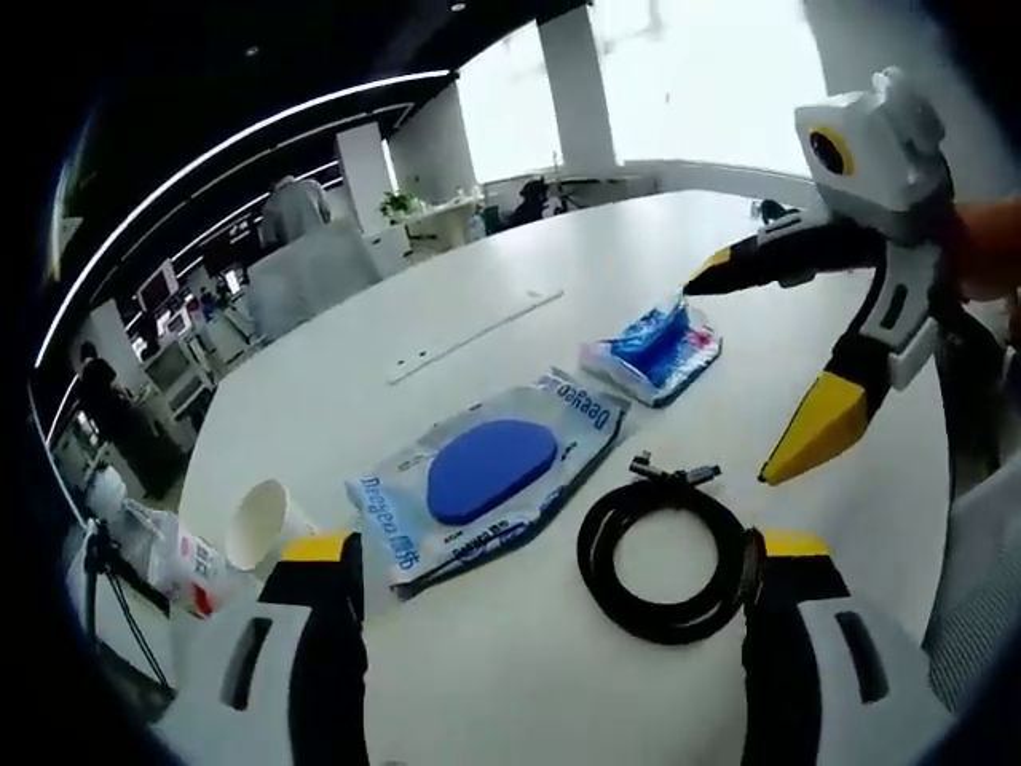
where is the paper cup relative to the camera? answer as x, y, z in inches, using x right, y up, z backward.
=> [-7.0, -3.3, -5.9]
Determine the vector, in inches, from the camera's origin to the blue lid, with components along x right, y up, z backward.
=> [-1.3, -1.9, -10.0]
